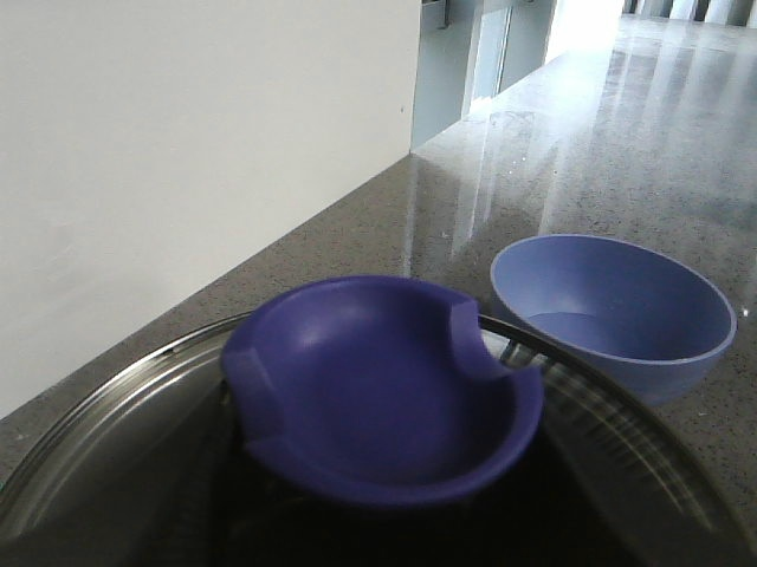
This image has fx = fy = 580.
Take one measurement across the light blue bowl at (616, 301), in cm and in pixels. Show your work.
Actual span ≈ 15.2 cm
Edge pixels: (511, 244), (715, 362)
Span in the image = √((715 - 511)² + (362 - 244)²) = 236 px
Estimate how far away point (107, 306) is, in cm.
38.2
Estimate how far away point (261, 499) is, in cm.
14.3
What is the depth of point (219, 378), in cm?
17.3
